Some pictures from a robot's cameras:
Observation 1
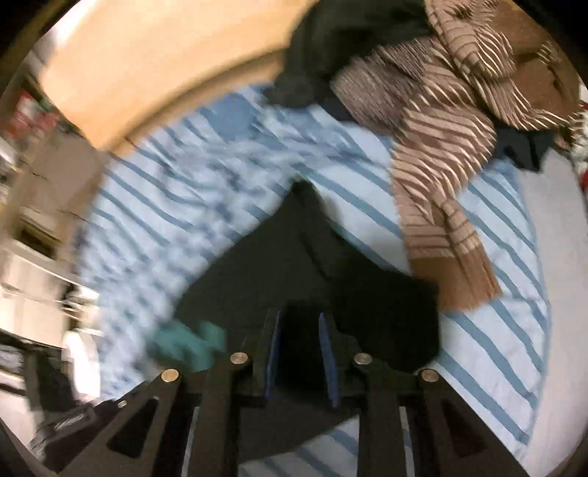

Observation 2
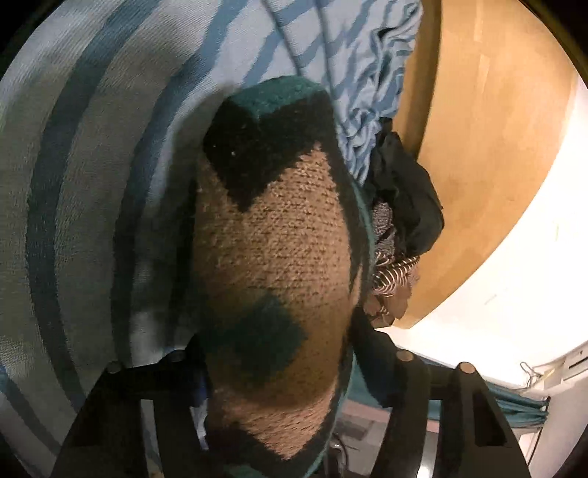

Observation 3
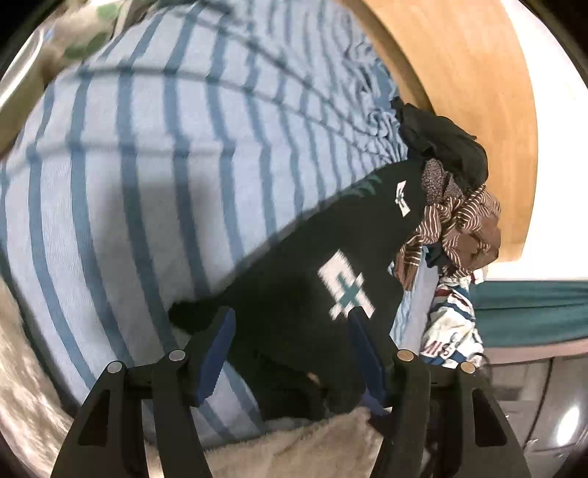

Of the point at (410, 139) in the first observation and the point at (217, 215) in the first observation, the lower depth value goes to the point at (410, 139) in the first observation.
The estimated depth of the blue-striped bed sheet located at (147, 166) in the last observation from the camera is one hundred thirty-four millimetres.
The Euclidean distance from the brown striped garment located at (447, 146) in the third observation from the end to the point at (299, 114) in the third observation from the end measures two hundred forty-one millimetres.
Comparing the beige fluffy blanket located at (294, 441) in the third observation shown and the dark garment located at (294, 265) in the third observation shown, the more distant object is the beige fluffy blanket.
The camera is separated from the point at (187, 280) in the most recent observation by one hundred sixty-four millimetres.
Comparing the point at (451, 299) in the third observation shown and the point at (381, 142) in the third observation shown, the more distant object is the point at (451, 299) in the third observation shown.
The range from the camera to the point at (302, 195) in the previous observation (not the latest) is eighty millimetres.
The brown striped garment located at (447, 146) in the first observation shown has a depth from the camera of one hundred ninety-one millimetres.
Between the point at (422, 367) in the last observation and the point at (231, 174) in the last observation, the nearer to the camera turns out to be the point at (422, 367) in the last observation.
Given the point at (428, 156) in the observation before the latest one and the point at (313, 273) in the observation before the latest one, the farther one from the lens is the point at (428, 156) in the observation before the latest one.
